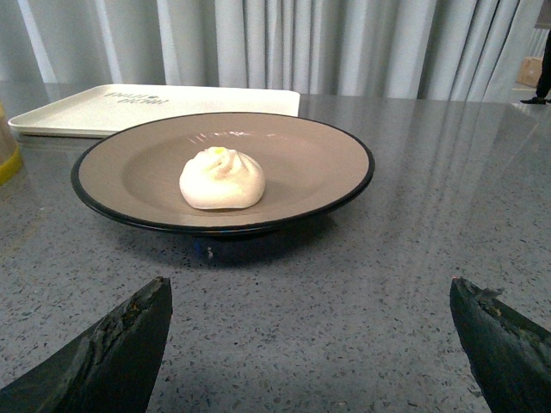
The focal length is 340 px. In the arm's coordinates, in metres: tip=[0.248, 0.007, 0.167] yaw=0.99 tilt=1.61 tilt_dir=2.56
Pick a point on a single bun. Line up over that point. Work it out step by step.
Single bun: pixel (221, 178)
Going straight down, the gripper lands: below the image
Error right in the image ≈ -0.043 m
Error up in the image ≈ 0.128 m
Image right, in the arm's axes = (cos(yaw), sin(yaw)) = (cos(0.99), sin(0.99)) = (0.549, 0.836)
Image up, in the arm's axes = (-sin(yaw), cos(yaw)) = (-0.836, 0.549)
Move = error right × image right + error up × image up = -0.043 × (0.549, 0.836) + 0.128 × (-0.836, 0.549) = (-0.131, 0.034) m
New position = tip + move = (0.248, 0.007) + (-0.131, 0.034) = (0.117, 0.041) m
Length of the move = √((-0.131)² + 0.034²) = 0.135 m
Lined up already (within 0.02 m)? 0.135 ≥ 0.02, so no
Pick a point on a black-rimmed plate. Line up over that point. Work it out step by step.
Black-rimmed plate: pixel (301, 155)
Going straight down, the gripper lands: below the image
Error right in the image ≈ 0.015 m
Error up in the image ≈ 0.224 m
Image right, in the arm's axes = (cos(yaw), sin(yaw)) = (cos(0.99), sin(0.99)) = (0.549, 0.836)
Image up, in the arm's axes = (-sin(yaw), cos(yaw)) = (-0.836, 0.549)
Move = error right × image right + error up × image up = 0.015 × (0.549, 0.836) + 0.224 × (-0.836, 0.549) = (-0.179, 0.136) m
New position = tip + move = (0.248, 0.007) + (-0.179, 0.136) = (0.069, 0.143) m
Length of the move = √((-0.179)² + 0.136²) = 0.225 m
Lined up already (within 0.02 m)? 0.225 ≥ 0.02, so no
